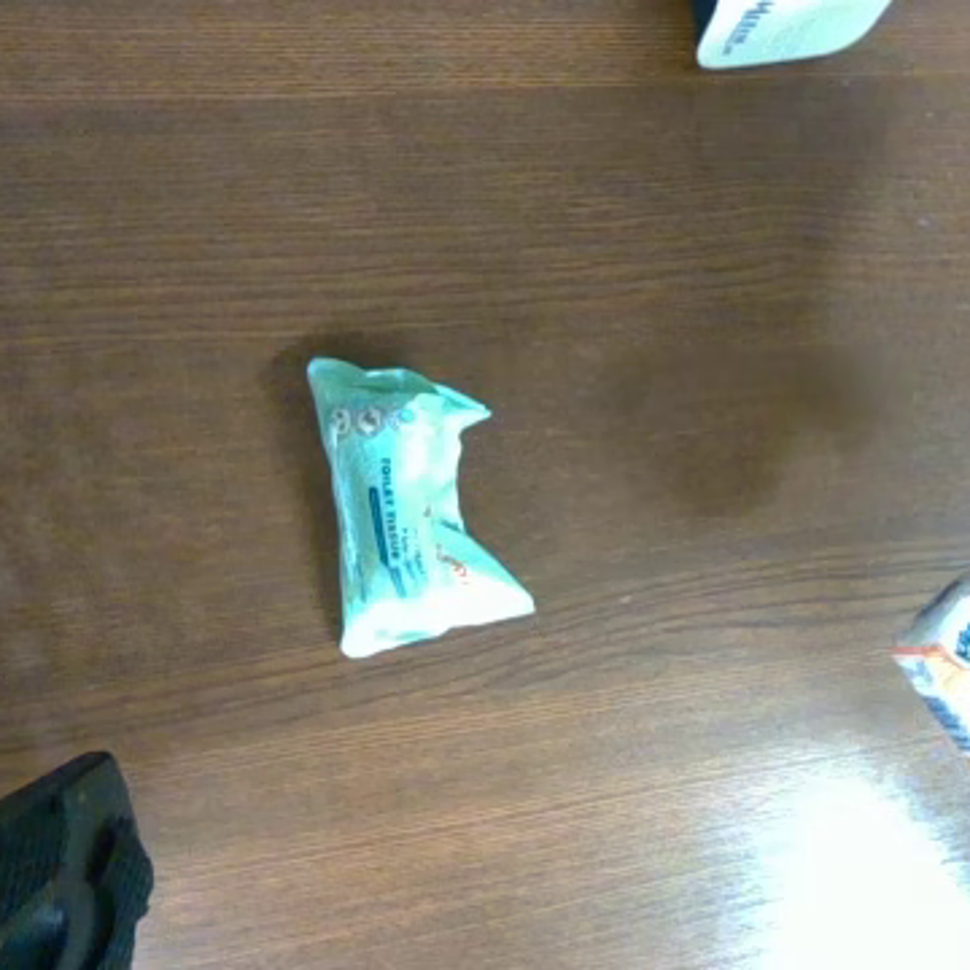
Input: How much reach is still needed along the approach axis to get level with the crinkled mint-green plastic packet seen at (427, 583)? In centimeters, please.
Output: Around 23.1 centimeters.
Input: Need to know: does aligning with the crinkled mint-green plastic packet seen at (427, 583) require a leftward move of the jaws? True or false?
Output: True.
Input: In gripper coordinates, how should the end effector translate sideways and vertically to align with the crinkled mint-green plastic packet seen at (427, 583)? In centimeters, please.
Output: Left by 5.8 centimeters and down by 12.0 centimeters.
